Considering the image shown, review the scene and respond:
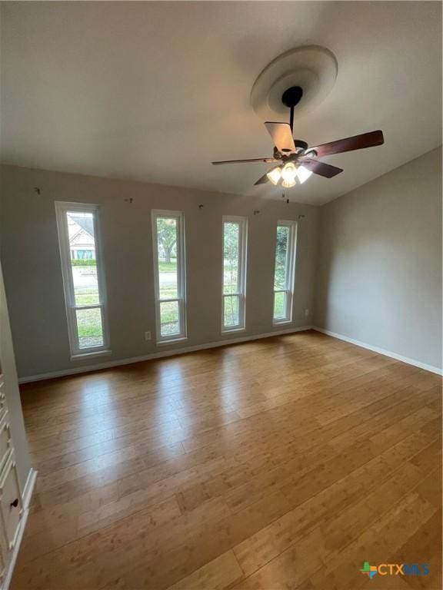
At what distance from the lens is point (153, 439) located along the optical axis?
2.00 meters

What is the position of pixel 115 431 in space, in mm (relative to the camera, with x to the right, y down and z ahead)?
(-970, 1252, 2100)

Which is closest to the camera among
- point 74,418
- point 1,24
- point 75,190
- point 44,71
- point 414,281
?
point 1,24

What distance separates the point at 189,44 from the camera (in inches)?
59.6

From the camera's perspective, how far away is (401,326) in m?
3.50

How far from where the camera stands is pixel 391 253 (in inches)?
140

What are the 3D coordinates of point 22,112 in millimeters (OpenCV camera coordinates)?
(-1637, -1504, 1886)

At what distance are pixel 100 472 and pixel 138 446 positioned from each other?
0.31 meters

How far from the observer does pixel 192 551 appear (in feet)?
4.06

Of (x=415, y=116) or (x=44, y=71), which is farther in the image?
(x=415, y=116)

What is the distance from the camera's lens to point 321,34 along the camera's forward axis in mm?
1528

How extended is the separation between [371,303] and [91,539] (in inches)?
172

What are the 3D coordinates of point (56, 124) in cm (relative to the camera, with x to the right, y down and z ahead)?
(-148, -153, 205)

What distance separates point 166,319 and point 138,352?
0.63 metres

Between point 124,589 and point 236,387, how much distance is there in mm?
1833

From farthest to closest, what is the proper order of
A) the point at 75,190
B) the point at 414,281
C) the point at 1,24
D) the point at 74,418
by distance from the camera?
the point at 414,281 > the point at 75,190 > the point at 74,418 > the point at 1,24

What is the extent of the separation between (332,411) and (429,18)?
3.19m

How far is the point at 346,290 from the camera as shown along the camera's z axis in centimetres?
428

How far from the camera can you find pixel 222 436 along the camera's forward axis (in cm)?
203

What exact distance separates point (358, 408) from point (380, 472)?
2.53 ft

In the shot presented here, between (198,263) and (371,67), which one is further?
(198,263)

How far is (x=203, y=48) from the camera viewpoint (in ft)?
5.08

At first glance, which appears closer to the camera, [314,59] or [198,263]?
[314,59]
